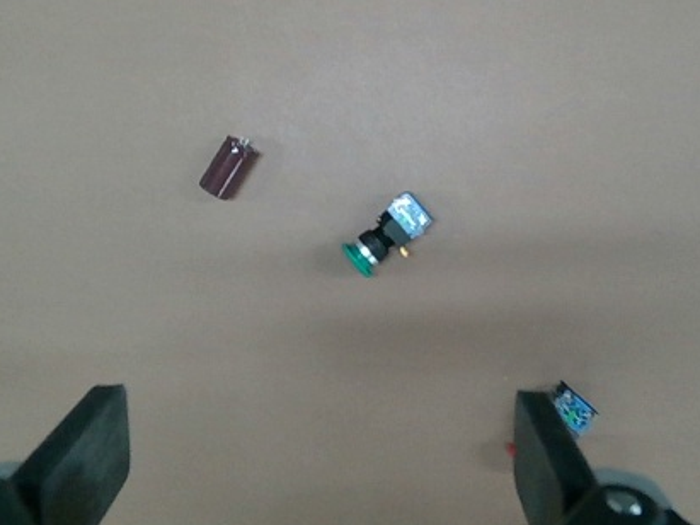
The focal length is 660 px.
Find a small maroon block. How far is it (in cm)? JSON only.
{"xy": [227, 167], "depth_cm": 57.5}
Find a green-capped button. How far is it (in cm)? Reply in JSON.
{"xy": [384, 237], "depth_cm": 56.8}
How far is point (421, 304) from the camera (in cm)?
59.1
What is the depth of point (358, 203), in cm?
59.3
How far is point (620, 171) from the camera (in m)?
0.582
